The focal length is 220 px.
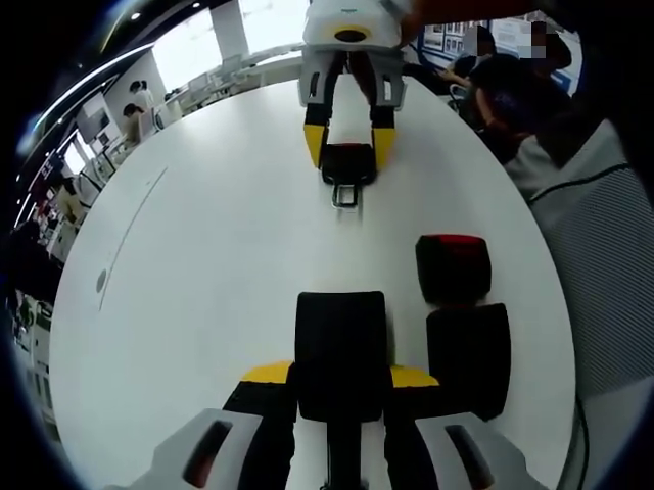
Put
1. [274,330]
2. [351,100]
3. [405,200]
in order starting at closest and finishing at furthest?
[274,330]
[405,200]
[351,100]

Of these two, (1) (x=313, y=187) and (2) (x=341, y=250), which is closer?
(2) (x=341, y=250)

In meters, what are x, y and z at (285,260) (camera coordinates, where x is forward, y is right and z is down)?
(0.168, -0.041, -0.001)

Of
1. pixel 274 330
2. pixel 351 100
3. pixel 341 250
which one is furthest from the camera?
pixel 351 100

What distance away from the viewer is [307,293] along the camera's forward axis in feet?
0.405

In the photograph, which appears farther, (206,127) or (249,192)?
(206,127)

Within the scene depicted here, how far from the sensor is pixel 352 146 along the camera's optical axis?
19.9cm

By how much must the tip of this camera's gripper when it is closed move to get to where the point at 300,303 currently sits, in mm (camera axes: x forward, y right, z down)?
(4, -24, -35)

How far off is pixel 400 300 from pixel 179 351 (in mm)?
182

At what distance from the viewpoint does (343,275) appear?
0.521 feet

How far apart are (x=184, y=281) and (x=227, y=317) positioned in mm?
66

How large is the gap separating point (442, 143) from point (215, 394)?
371 millimetres

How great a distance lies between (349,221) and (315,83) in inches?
5.84

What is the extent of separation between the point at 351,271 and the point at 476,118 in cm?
105.7

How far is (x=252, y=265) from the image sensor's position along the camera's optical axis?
168 millimetres

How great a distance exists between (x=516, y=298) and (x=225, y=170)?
1.147ft

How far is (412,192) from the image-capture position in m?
0.195

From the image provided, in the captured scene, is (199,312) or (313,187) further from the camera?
(313,187)

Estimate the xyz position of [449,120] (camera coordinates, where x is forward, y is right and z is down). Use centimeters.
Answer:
(28.3, 19.2, -24.5)

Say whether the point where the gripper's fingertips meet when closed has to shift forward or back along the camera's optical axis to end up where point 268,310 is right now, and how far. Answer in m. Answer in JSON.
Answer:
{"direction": "forward", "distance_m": 0.034}

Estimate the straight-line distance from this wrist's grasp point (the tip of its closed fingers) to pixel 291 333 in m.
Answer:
0.044

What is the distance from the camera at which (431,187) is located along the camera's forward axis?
19.8 centimetres

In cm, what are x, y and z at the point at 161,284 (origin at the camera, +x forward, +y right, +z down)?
(16.6, -17.7, 2.2)

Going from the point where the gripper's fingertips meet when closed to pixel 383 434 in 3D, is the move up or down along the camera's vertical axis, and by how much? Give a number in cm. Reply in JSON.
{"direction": "down", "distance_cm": 5.0}

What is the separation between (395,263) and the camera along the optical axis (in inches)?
6.30

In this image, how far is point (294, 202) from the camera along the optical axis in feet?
0.647

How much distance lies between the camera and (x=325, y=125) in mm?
184
